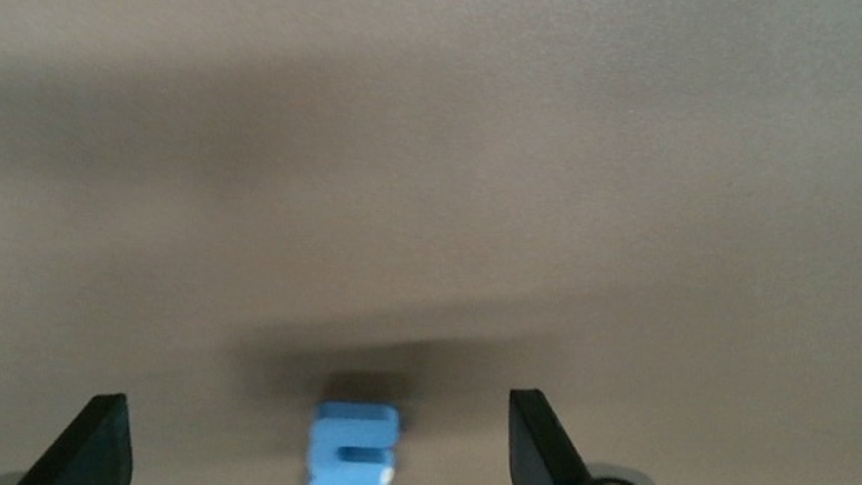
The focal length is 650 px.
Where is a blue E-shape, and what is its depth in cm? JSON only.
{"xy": [352, 434], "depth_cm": 17.6}
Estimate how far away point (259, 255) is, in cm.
17.0
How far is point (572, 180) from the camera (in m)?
0.167
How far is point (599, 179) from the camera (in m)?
0.168
